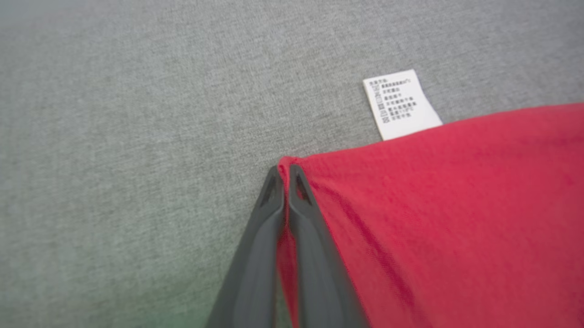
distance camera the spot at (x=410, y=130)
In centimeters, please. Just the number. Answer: 10
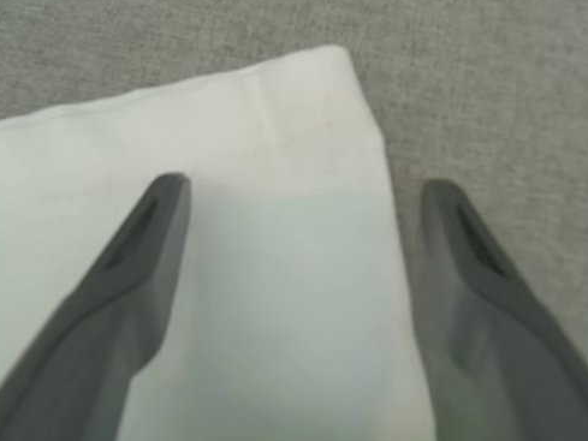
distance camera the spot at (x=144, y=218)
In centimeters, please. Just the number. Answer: 10
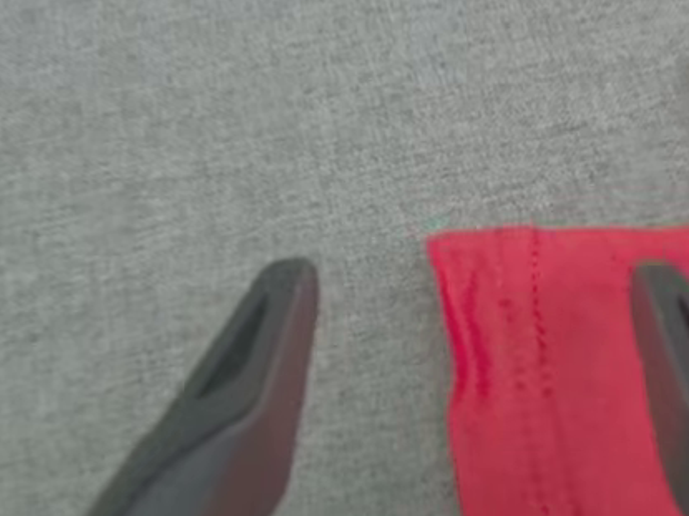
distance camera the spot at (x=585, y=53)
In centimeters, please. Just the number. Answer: 15
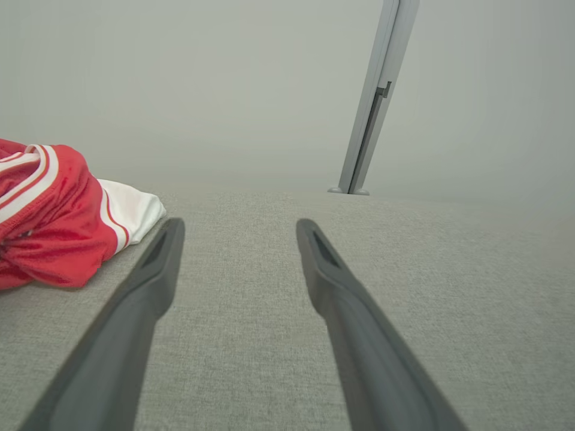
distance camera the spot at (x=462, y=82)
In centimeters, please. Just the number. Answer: 67
